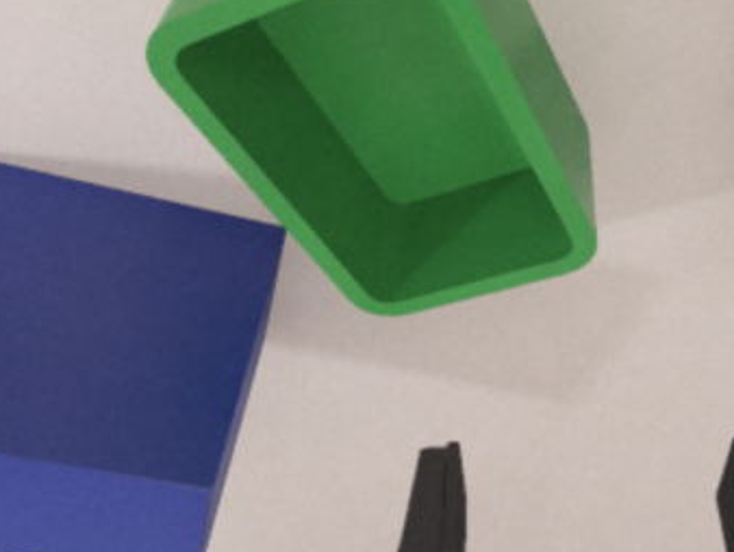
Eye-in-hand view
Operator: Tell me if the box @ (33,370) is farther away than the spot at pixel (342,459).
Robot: no
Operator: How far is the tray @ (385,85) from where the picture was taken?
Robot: around 20.9 cm
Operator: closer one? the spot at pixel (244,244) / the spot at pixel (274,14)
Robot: the spot at pixel (274,14)
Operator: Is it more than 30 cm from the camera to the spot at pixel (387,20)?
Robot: no
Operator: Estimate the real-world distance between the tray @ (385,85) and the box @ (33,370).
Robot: around 10.8 cm
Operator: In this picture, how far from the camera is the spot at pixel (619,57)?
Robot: around 19.5 cm
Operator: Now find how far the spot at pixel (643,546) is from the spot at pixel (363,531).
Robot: around 13.4 cm
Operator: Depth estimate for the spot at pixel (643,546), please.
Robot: around 40.2 cm
